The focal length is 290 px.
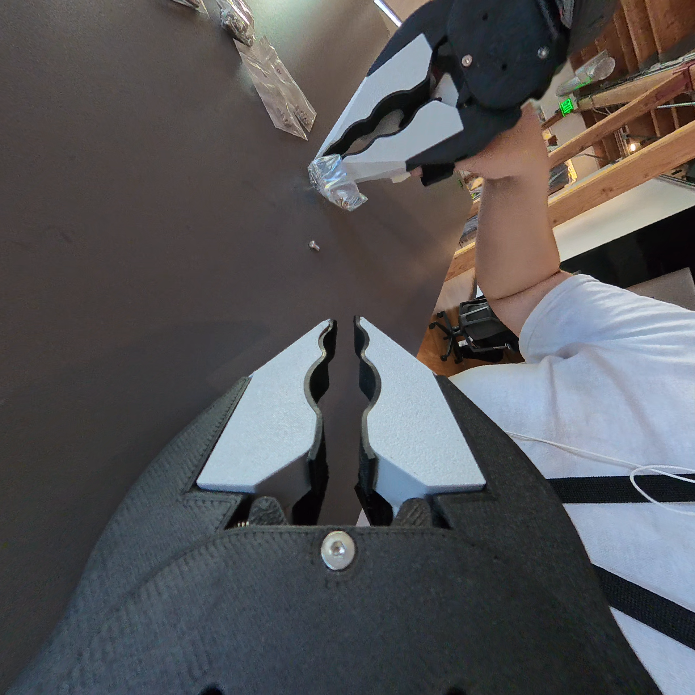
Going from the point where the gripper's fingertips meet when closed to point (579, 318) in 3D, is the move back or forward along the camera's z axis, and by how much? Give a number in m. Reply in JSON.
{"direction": "forward", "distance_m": 0.145}

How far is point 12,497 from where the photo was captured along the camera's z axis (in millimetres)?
72

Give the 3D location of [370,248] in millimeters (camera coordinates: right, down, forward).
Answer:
(21, -89, 262)

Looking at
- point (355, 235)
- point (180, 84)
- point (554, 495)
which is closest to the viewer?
point (554, 495)

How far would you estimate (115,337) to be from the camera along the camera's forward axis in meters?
0.099

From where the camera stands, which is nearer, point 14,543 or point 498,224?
point 14,543

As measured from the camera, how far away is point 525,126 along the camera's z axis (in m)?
0.223

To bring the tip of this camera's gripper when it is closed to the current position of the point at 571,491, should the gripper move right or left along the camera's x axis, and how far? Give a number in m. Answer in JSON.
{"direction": "right", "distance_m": 0.146}

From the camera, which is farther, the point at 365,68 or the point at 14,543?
the point at 365,68

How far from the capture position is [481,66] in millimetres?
179

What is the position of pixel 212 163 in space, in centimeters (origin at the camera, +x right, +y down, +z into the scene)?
(-7.2, -9.9, 15.6)

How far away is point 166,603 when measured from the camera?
0.044 m

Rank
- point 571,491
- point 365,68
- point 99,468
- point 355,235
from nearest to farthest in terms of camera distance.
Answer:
point 99,468 < point 571,491 < point 355,235 < point 365,68

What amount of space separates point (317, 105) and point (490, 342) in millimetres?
3239

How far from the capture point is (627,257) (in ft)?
13.305

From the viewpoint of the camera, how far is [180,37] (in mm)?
168

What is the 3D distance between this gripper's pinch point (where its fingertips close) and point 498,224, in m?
0.248

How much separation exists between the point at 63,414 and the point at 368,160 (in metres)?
0.213

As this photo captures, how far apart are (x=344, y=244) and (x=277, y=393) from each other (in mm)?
172

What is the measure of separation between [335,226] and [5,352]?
0.644ft

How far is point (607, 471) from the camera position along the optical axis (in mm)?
188

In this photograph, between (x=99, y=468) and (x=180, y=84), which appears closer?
(x=99, y=468)

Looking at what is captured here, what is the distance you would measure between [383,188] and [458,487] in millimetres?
346

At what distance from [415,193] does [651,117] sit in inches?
267.15

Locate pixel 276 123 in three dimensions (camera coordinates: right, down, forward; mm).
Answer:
(-52, -164, 213)

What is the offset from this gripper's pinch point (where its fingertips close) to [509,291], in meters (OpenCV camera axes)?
(0.200, -0.054, 0.207)

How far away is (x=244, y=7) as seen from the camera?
0.746 ft
